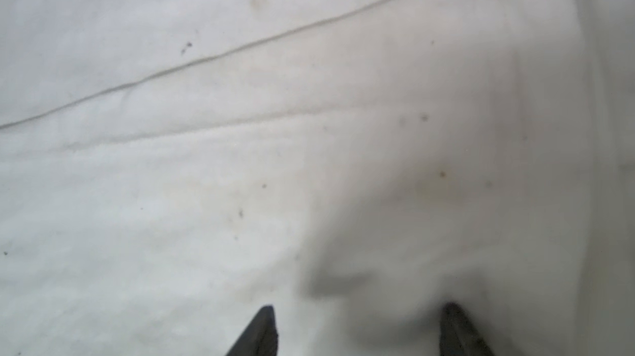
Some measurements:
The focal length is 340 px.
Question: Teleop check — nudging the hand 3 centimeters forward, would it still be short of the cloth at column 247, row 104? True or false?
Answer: True

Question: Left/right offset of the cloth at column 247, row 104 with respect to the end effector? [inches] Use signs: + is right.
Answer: -1.5

